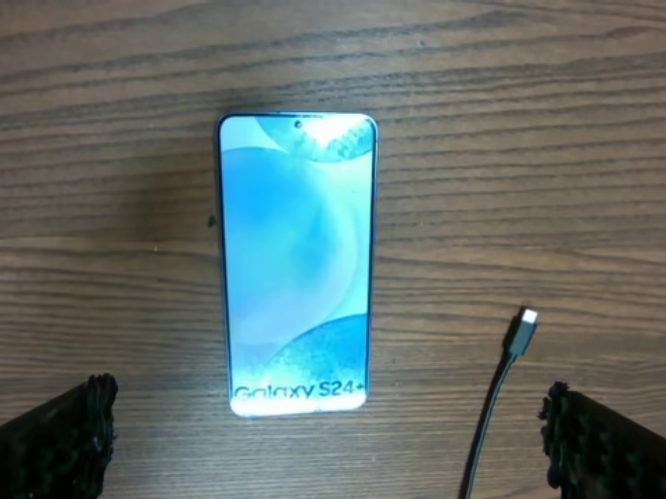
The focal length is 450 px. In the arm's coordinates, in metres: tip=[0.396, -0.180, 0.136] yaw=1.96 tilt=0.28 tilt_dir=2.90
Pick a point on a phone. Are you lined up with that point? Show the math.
Phone: pixel (297, 157)
Going straight down, the gripper lands at: (289, 257)
Offset right in the picture ≈ 0.005 m
Offset up in the picture ≈ 0.049 m
Picture right, in the arm's axes = (cos(yaw), sin(yaw)) = (cos(1.96), sin(1.96)) = (-0.379, 0.925)
Picture up, in the arm's axes = (-sin(yaw), cos(yaw)) = (-0.925, -0.379)
Move = offset right × picture right + offset up × picture up = 0.005 × (-0.379, 0.925) + 0.049 × (-0.925, -0.379) = (-0.047, -0.014) m
Goal = tip + move = (0.396, -0.180) + (-0.047, -0.014) = (0.349, -0.194) m
Length of the move = √((-0.047)² + (-0.014)²) = 0.049 m
Lined up (within 0.02 m)? 0.049 ≥ 0.02, so no
